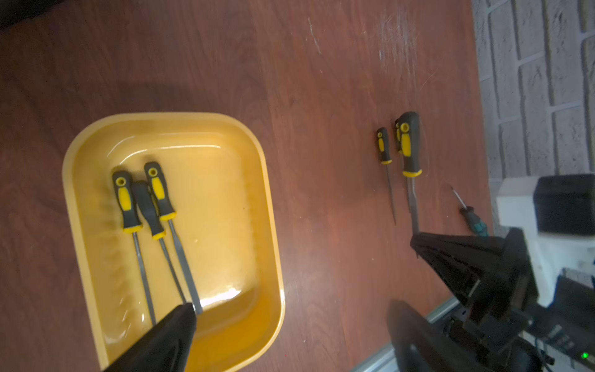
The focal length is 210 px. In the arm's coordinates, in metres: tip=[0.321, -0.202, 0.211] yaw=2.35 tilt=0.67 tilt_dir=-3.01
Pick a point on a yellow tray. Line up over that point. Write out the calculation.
Yellow tray: pixel (207, 151)
Spot straight below the gripper: (228, 237)
Error right in the picture ~ -0.028 m
Error up in the picture ~ 0.103 m
Picture right, in the arm's axes = (cos(yaw), sin(yaw)) = (cos(2.35), sin(2.35)) = (-0.703, 0.711)
Picture up, in the arm's axes = (-sin(yaw), cos(yaw)) = (-0.711, -0.703)
Move = error right * picture right + error up * picture up = -0.028 * (-0.703, 0.711) + 0.103 * (-0.711, -0.703) = (-0.054, -0.092) m
Target = tip + move = (0.321, -0.202) + (-0.054, -0.092) = (0.267, -0.294) m
Length of the move = sqrt((-0.054)**2 + (-0.092)**2) = 0.107 m
Lined up to begin with (within 0.02 m)? 0.107 >= 0.02, so no
